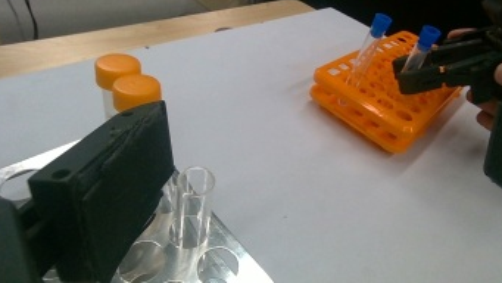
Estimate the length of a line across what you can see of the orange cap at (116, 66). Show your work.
Actual span ≈ 2.0 cm
Edge pixels: (96, 78), (133, 57)
Span in the image = √((133 − 96)² + (78 − 57)²) = 43 px
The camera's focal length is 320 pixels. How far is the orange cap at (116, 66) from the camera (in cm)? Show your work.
Distance from the camera = focal length × actual span ÷ span in the image = 320 × 2.0 ÷ 43 = 14.9 cm
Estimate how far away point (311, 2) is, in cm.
151.3
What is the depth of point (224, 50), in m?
0.440
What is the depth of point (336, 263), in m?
0.234
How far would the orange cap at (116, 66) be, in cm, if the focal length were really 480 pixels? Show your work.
Distance from the camera = focal length × actual span ÷ span in the image = 480 × 2.0 ÷ 43 = 22.3 cm
